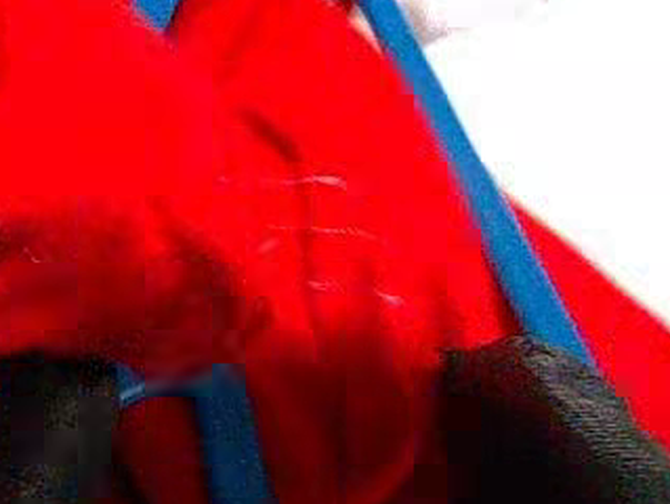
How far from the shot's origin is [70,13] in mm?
82

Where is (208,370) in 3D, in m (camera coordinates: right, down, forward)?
(-0.015, 0.014, 0.098)

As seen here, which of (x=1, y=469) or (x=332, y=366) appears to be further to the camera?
(x=332, y=366)

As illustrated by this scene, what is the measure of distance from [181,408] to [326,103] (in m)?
0.055

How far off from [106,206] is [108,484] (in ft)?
0.103

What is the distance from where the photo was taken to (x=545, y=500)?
3.06 inches

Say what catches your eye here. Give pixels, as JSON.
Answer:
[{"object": "blue hanger", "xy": [431, 103]}]

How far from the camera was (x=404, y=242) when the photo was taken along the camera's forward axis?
0.118 meters

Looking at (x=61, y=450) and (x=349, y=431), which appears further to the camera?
(x=349, y=431)

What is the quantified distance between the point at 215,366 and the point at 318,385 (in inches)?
0.51

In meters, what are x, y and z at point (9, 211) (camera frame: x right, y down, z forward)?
(-0.029, -0.004, 0.073)

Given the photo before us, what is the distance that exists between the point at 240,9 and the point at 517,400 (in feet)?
0.291

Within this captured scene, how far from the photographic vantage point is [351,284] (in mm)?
111

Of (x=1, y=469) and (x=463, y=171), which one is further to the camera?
(x=463, y=171)

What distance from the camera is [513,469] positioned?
8.4 cm

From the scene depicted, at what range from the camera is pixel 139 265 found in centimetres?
8.4

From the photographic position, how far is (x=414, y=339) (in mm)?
108

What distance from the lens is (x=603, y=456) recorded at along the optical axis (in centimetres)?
7.5
